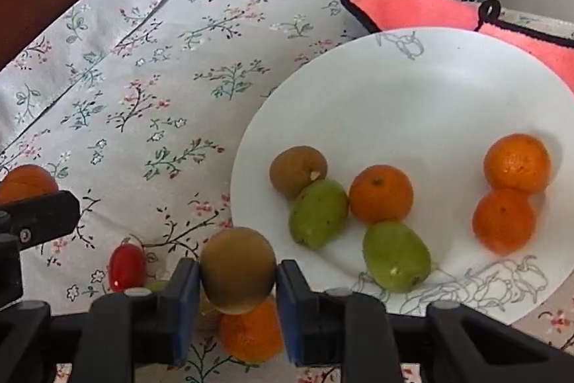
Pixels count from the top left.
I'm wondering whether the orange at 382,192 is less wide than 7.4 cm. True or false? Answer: True
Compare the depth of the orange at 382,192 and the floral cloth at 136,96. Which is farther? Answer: The floral cloth
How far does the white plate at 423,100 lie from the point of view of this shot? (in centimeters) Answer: 27.7 cm
